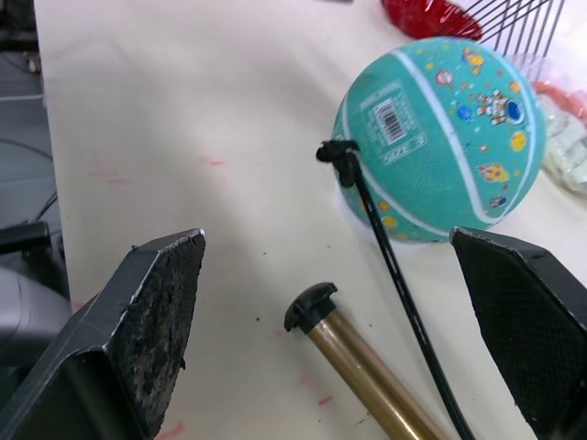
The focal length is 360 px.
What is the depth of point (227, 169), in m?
0.34
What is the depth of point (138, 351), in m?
0.06
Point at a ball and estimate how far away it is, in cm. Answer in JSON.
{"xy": [443, 118], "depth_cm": 23.7}
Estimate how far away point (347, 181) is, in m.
0.26
